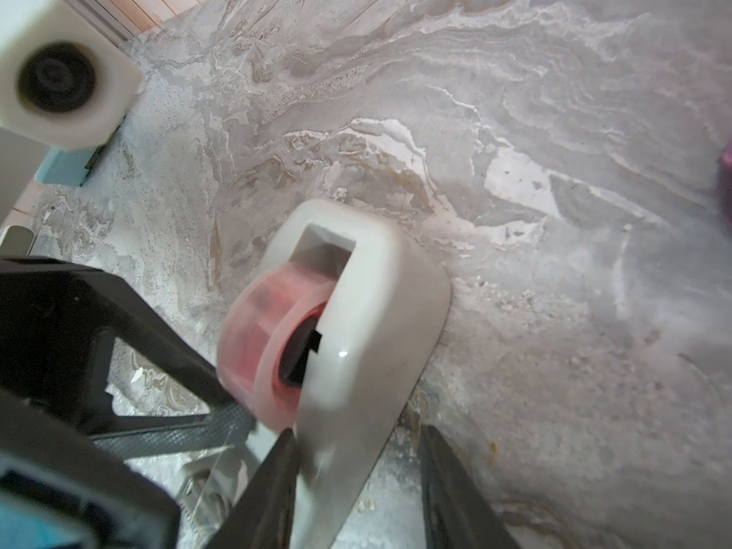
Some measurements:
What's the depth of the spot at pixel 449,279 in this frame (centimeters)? 12.8 centimeters
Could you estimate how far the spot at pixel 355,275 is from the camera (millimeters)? 90 millimeters
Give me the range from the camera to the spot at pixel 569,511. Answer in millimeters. 91 millimeters
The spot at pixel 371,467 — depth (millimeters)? 117 millimeters
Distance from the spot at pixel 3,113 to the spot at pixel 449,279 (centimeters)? 14.3 centimeters
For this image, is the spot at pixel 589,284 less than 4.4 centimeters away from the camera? no
